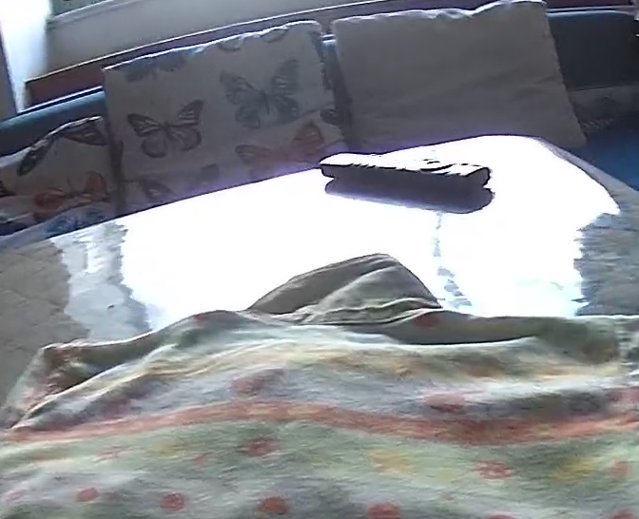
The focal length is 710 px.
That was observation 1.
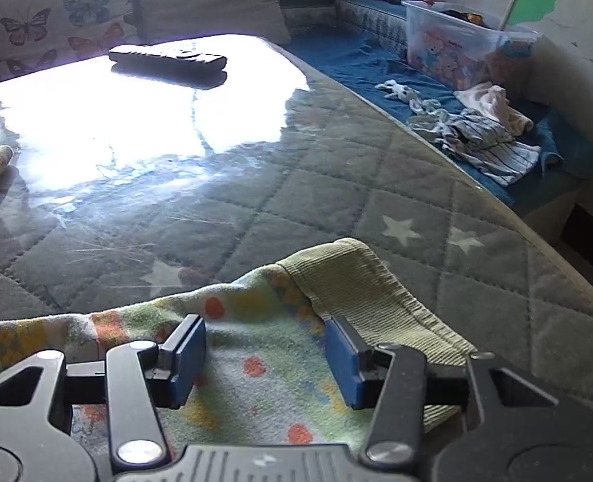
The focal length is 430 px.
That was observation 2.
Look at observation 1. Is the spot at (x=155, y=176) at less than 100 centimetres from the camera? No.
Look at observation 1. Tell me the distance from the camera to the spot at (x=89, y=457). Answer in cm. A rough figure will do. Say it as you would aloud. Twenty-six centimetres.
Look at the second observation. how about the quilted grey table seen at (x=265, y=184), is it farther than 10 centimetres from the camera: Yes.
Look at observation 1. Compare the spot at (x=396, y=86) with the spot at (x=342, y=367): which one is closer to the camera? The spot at (x=342, y=367).
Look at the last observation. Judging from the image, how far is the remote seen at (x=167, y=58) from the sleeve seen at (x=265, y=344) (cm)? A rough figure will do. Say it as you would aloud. Thirty-nine centimetres.
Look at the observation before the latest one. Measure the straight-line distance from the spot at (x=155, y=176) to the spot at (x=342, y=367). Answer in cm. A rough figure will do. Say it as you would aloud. One hundred sixty-six centimetres.
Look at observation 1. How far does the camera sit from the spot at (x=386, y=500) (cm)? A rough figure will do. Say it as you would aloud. Twenty-one centimetres.
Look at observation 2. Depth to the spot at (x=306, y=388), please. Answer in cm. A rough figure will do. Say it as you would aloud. Fifteen centimetres.
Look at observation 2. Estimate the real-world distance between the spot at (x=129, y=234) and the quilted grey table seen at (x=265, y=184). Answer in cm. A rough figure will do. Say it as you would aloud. Nine centimetres.
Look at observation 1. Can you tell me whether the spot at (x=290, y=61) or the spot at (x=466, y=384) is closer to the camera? The spot at (x=466, y=384).
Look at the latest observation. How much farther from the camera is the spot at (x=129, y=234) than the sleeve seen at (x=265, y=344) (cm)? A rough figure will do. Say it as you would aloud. Seven centimetres.
